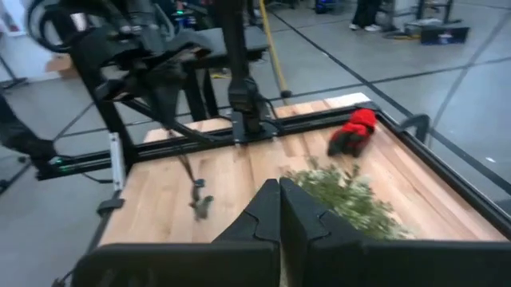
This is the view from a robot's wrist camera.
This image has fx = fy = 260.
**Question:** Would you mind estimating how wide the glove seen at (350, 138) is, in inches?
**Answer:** It's about 2.8 in across.

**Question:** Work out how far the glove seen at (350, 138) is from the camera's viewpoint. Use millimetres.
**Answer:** I'd estimate 617 mm.

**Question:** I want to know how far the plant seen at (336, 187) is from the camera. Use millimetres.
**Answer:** 281 mm or so.

